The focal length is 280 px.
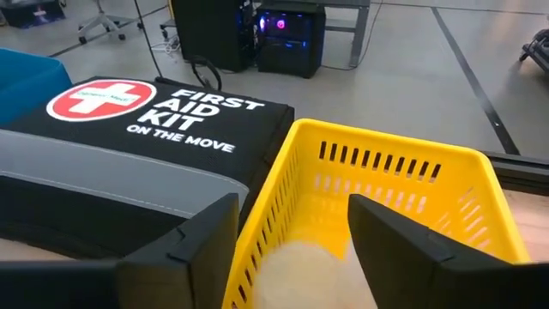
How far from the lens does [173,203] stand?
0.123 metres

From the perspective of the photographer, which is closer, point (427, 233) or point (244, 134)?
point (427, 233)

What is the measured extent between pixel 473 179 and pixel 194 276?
6.29 inches

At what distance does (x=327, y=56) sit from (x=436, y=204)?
2492 millimetres

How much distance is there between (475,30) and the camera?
299.9 cm

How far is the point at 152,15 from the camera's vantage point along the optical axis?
134.77 inches

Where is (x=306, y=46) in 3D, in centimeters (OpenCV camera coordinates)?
(25.7, -81.5, 207.3)

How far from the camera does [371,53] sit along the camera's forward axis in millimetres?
2561

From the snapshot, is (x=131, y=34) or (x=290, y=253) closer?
(x=290, y=253)

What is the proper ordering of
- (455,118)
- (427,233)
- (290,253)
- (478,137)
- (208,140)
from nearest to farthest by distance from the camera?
(427,233) → (290,253) → (208,140) → (478,137) → (455,118)

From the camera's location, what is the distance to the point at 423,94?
2005mm

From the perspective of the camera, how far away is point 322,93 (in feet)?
6.621

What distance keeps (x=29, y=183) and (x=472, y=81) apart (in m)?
2.690

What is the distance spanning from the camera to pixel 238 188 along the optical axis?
0.133 m

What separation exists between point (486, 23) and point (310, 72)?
8.222 ft

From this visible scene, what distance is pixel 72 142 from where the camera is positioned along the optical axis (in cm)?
15.0

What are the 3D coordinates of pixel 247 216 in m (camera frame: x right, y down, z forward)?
(-0.011, 0.028, 0.129)
